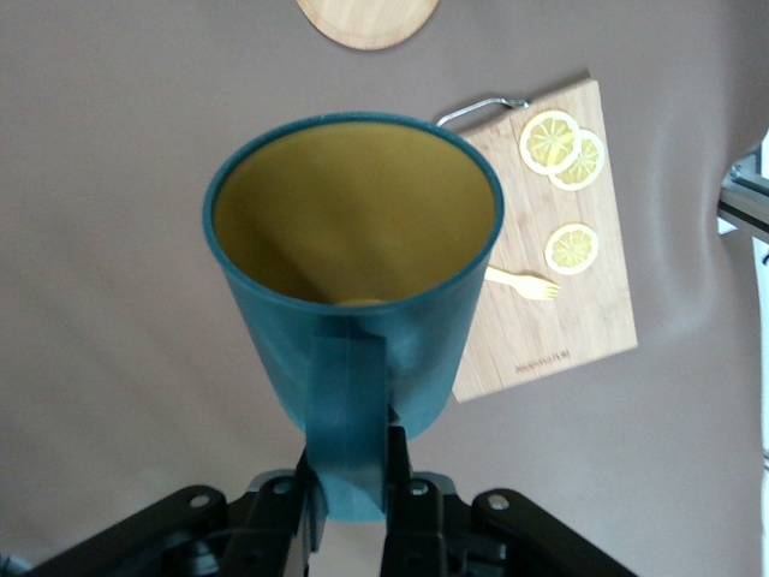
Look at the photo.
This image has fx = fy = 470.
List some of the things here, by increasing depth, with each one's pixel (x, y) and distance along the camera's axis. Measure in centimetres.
1. lemon slice: [549, 142], 44.7 cm
2. lemon slice: [588, 165], 46.1 cm
3. lemon slice: [571, 249], 50.8 cm
4. wooden cutting board: [514, 339], 57.0 cm

